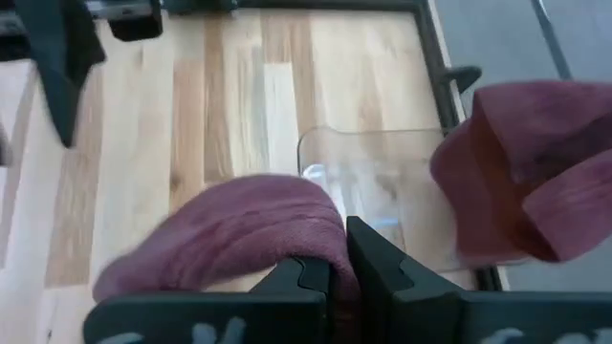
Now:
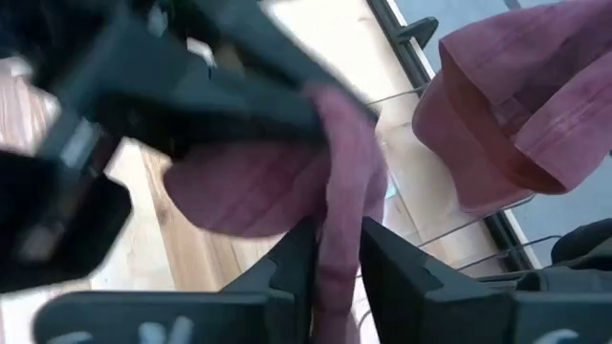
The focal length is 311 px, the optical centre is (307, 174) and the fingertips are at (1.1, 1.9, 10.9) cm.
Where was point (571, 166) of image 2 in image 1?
[570, 240]
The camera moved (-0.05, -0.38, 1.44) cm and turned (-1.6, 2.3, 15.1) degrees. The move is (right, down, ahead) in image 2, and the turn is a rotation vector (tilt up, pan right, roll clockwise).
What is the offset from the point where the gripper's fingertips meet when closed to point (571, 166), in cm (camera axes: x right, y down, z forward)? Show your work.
Same point in image 1: (570, 240)
Lens distortion: small
Without the rotation = (570, 240) rotated by (1.6, -2.3, -15.1) degrees = (555, 163)
Disparity in x = 555 - 571 = -16 px
Pixels from centre = 555 - 307 = 248 px
Depth = (focal length · move right - pixels from centre · move ahead) / disparity = (311 · (-0.05) - 248 · 1.44) / (-16) = (-15.55 - 357.12) / (-16) = -372.67 / (-16) = 23.3 cm
Right of the camera ≈ 20.1 cm
Down from the camera ≈ -0.6 cm
Offset = (right, down, depth) - fingertips = (20.1, -0.6, 23.3) - (1.1, 1.9, 10.9) = (19.0, -2.5, 12.4) cm
Would the fingertips close on that exact spot? no
